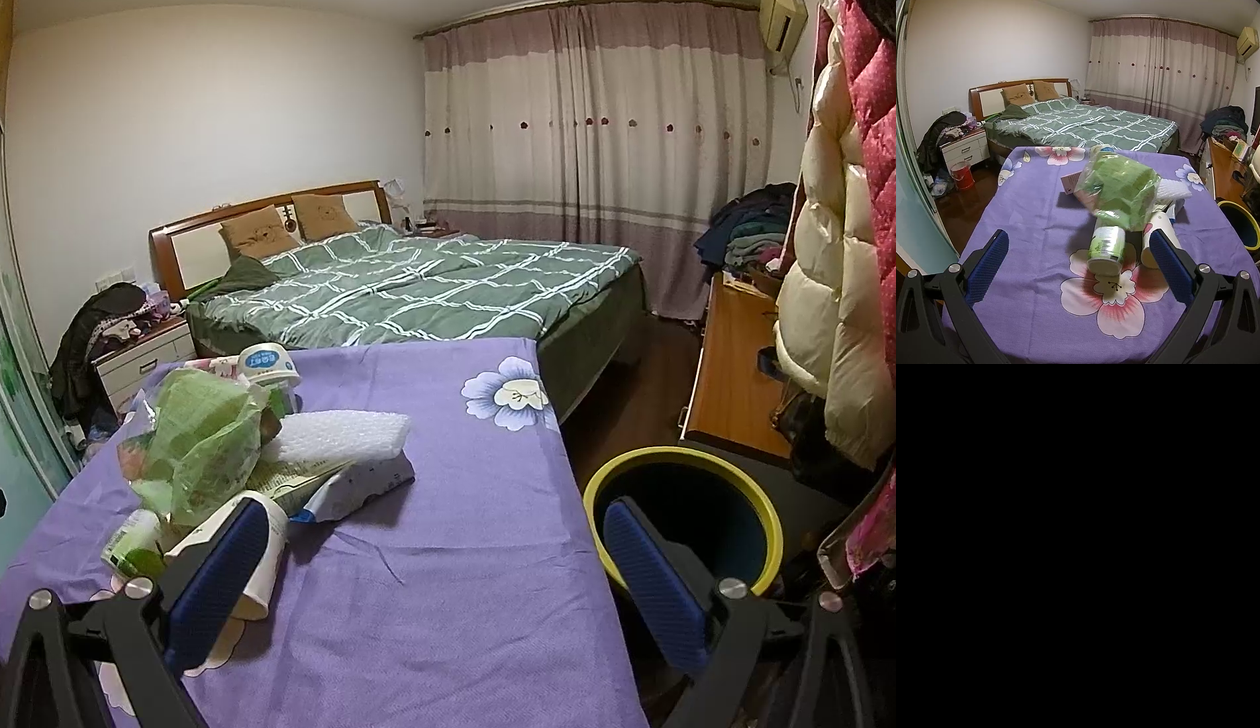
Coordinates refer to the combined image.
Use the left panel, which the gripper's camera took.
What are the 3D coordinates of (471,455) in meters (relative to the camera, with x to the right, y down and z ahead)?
(0.023, 0.088, 0.387)

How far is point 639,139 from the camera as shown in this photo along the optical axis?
2391 millimetres

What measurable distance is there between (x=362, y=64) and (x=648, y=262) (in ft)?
9.198

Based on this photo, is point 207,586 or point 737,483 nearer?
point 207,586

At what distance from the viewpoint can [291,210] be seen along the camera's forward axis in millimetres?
2553

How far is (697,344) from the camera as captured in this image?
238.3 centimetres

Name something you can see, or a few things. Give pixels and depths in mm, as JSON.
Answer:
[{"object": "round tub", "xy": [267, 364], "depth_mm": 456}, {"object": "wooden desk", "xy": [737, 377], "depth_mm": 823}, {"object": "yellow-rimmed bin", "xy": [687, 517], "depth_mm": 429}]

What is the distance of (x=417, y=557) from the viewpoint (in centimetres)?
27.9

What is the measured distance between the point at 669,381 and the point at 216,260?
9.106ft

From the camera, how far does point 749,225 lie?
170.8 centimetres

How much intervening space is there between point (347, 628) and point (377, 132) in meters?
3.573

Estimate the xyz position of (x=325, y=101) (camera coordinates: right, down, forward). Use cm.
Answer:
(-91.7, -205.0, 257.5)

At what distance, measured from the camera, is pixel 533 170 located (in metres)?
2.985

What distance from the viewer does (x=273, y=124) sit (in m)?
2.325

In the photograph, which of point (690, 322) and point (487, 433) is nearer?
point (487, 433)

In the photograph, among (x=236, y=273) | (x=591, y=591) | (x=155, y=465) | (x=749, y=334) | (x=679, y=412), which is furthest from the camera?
(x=236, y=273)

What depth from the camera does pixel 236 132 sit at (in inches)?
83.84

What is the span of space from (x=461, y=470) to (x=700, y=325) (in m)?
2.812
